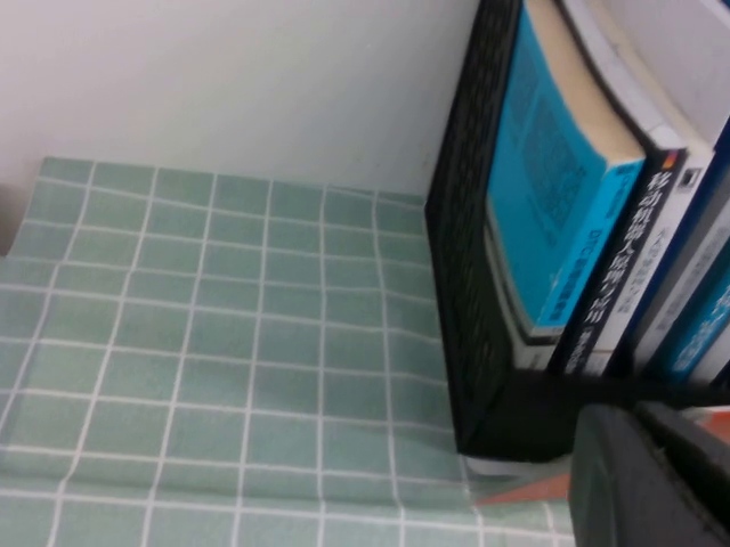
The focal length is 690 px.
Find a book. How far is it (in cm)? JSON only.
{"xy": [568, 158], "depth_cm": 35.0}
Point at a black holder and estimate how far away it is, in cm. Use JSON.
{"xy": [513, 413], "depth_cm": 46.0}
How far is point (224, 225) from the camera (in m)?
0.638
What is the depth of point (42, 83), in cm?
60.8
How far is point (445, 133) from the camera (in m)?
0.659
